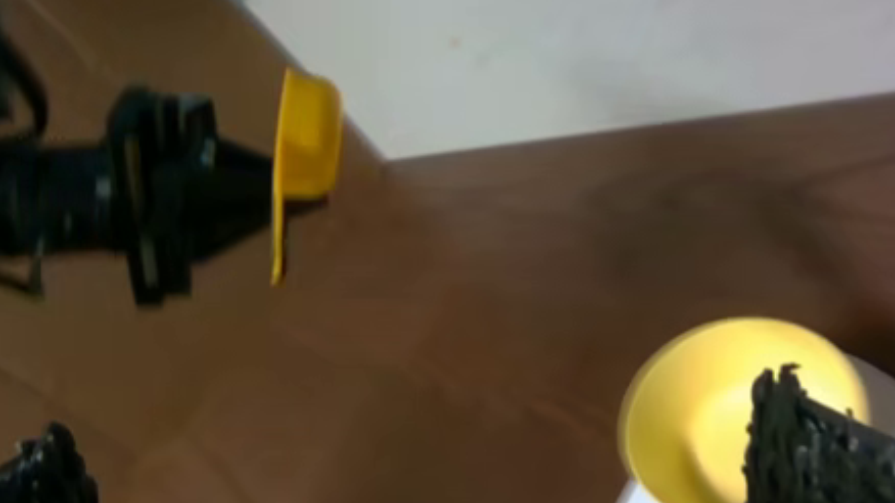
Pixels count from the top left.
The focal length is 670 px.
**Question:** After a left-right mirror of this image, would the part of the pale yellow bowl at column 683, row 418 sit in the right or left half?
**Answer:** left

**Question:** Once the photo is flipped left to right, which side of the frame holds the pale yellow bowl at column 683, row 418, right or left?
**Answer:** left

